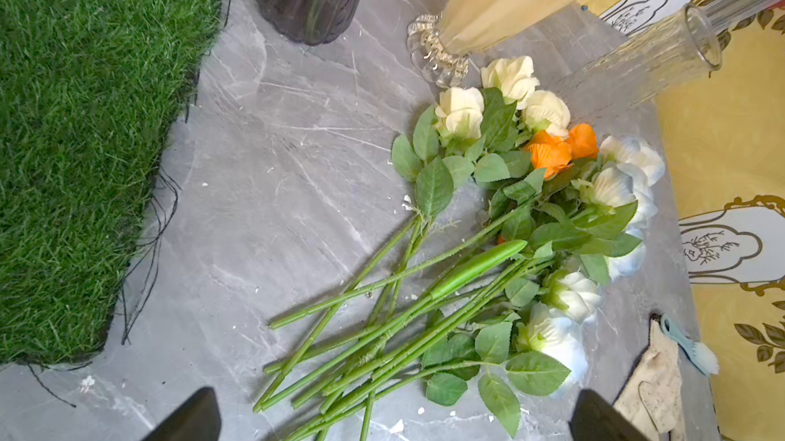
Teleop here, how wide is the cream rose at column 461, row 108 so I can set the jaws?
Around 0.052 m
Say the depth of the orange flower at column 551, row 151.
Around 0.469 m
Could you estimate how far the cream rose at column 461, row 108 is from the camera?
Around 0.411 m
